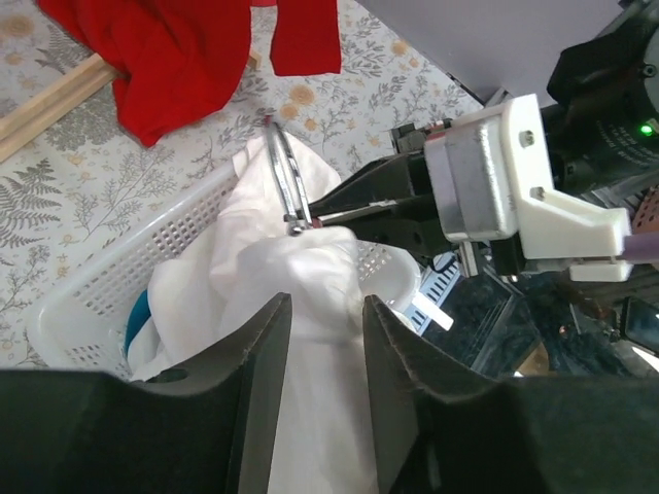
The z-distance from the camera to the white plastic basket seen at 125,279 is 17.3 inches.
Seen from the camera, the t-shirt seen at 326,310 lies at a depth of 6.3 inches.
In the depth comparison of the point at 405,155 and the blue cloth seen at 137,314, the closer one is the point at 405,155.
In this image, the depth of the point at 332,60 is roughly 18.2 inches.
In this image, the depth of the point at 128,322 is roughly 17.9 inches.
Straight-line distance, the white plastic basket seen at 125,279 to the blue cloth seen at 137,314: 1.7 inches.
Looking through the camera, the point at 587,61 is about 7.4 inches away.
